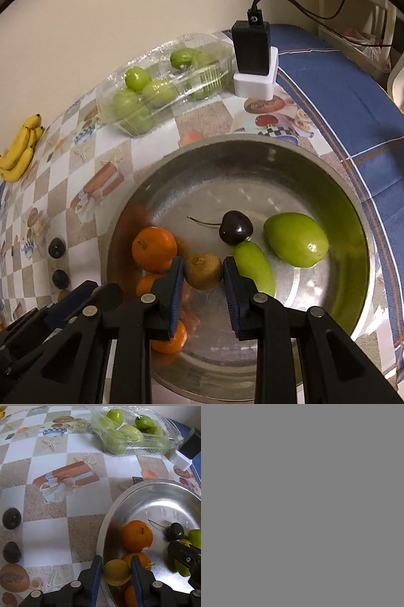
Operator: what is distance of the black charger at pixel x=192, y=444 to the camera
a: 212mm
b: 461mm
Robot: a
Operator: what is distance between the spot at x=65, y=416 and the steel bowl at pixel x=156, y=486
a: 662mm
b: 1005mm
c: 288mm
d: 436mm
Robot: c
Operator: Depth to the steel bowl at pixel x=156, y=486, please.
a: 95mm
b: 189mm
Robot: b
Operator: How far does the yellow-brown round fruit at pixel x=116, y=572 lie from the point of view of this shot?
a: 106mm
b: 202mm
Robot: a
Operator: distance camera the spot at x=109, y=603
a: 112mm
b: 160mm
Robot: a
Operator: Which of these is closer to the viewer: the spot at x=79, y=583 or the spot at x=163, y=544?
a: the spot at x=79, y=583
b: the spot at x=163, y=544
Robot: a
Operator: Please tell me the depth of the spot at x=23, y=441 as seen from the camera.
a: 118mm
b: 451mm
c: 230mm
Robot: c
